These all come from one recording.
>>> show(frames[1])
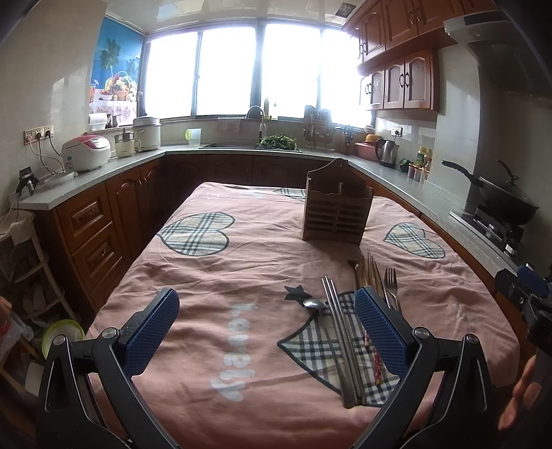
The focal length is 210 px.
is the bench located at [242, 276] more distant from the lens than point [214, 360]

yep

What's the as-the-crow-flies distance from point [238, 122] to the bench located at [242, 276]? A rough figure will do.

74 inches

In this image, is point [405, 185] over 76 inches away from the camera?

nope

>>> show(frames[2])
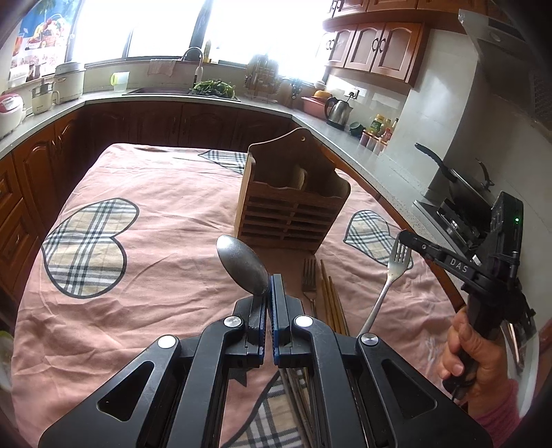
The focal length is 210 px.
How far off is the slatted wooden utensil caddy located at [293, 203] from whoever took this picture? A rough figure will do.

11 inches

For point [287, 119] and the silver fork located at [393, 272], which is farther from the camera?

point [287, 119]

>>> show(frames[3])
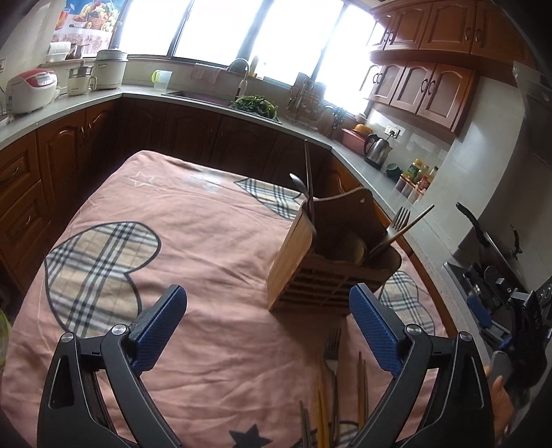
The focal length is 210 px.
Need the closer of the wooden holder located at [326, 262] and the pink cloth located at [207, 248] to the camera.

the wooden holder

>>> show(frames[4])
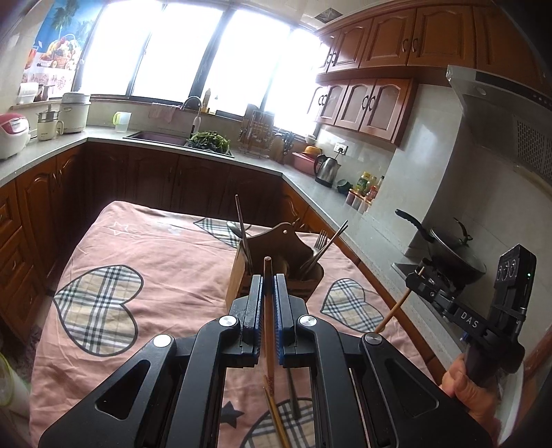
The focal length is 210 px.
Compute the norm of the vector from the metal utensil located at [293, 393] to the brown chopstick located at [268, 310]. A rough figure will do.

10 inches

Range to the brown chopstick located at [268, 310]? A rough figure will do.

5 inches

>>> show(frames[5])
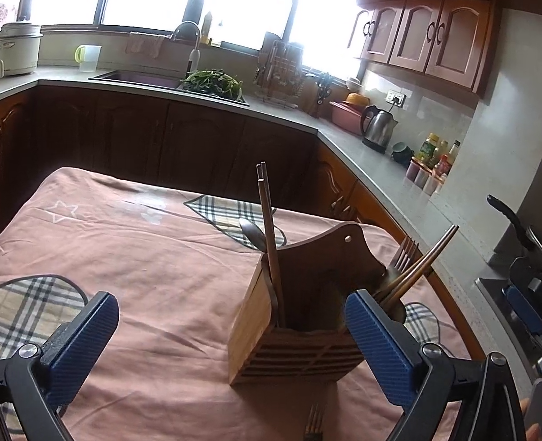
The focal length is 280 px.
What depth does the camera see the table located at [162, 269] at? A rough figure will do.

14 inches

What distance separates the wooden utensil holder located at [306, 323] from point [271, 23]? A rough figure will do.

77 inches

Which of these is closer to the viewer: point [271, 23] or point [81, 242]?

point [81, 242]

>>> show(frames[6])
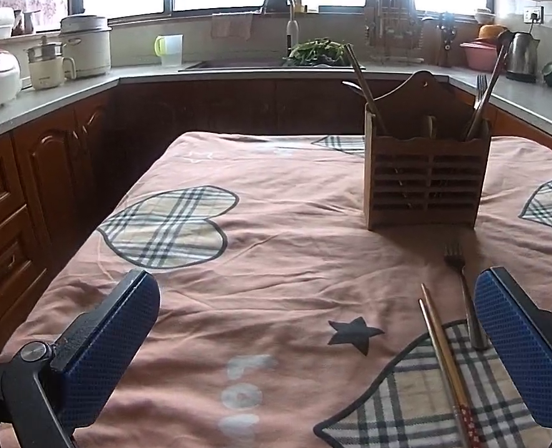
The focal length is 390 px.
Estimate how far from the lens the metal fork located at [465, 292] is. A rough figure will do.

13 inches

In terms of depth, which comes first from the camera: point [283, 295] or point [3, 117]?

point [283, 295]

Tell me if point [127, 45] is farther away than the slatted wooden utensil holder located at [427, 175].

yep

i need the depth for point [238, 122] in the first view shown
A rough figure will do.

73 inches

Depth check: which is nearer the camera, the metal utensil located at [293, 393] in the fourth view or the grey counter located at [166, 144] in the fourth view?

the metal utensil

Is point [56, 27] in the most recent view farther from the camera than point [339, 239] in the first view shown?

yep

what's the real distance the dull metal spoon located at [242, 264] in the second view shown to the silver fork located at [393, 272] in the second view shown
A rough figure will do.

8 inches

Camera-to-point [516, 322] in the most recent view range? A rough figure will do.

3 inches

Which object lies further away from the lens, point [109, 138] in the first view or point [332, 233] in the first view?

point [109, 138] in the first view

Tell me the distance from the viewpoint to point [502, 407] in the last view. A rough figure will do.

9 inches

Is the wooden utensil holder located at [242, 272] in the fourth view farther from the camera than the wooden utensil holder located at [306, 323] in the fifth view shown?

yep

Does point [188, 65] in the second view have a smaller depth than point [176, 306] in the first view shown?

nope

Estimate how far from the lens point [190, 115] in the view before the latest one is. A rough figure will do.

45 inches

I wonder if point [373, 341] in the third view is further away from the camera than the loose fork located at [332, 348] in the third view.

nope

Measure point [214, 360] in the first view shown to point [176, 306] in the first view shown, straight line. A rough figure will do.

6 inches

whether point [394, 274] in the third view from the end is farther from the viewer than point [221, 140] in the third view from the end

nope

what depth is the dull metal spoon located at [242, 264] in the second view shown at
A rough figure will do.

4 inches

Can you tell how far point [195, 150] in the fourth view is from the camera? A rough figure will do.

51 inches

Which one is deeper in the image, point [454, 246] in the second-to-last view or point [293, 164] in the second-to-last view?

point [293, 164] in the second-to-last view

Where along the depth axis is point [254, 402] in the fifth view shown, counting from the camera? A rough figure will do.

10 inches

